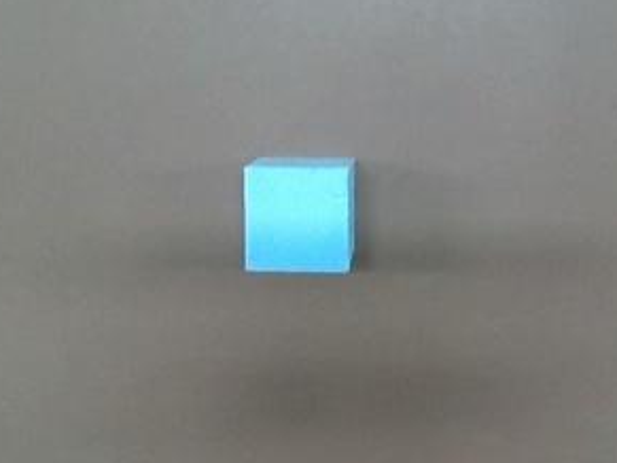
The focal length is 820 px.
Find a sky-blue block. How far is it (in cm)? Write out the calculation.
Position in the image: (297, 196)
Edge pixels: (300, 158), (300, 272)
Span in pixels = 272 - 158 = 114 px
Actual span ≈ 6.6 cm
Depth = focal length × actual span / span in pixels = 820 × 6.6 / 114 = 47.5 cm
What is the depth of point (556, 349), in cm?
54.1
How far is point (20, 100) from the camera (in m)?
0.507
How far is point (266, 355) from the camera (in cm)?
54.6
